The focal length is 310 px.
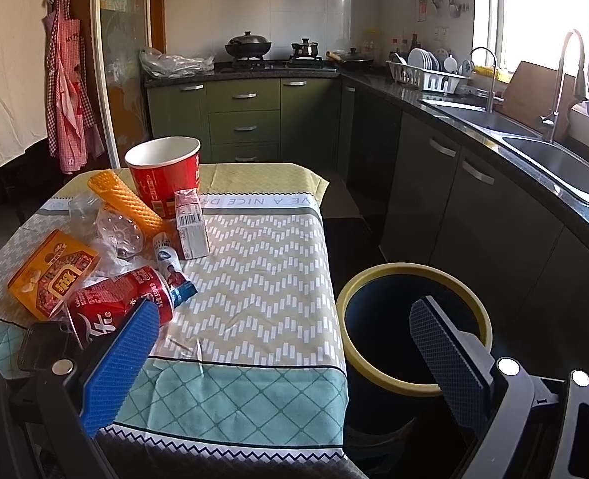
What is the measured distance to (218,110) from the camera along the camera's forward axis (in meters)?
1.83

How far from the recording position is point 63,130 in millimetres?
1110

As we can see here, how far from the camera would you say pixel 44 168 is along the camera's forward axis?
1279mm

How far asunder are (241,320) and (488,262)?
2.118 ft

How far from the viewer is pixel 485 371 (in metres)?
0.07

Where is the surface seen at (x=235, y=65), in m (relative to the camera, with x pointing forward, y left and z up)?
(1.871, 0.400, 1.203)

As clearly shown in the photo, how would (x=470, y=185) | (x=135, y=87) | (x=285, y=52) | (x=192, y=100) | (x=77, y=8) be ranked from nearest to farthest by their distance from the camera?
(x=470, y=185) < (x=77, y=8) < (x=135, y=87) < (x=192, y=100) < (x=285, y=52)

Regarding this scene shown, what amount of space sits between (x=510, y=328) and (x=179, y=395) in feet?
2.29

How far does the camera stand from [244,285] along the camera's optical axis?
37.3 centimetres

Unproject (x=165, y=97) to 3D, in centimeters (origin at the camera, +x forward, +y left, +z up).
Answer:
(171.9, 82.9, 90.6)

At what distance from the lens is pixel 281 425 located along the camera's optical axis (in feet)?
0.77

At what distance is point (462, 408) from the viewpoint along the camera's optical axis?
70 millimetres

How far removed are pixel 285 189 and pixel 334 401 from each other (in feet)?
1.33

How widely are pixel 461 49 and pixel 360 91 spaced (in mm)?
654

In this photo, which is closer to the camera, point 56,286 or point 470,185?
point 56,286

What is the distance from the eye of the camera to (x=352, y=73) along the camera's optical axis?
171.3cm

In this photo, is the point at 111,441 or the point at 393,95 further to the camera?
the point at 393,95

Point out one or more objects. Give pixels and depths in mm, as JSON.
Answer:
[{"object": "crushed can", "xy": [118, 305], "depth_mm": 257}, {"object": "bin", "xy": [379, 325], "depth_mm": 506}]
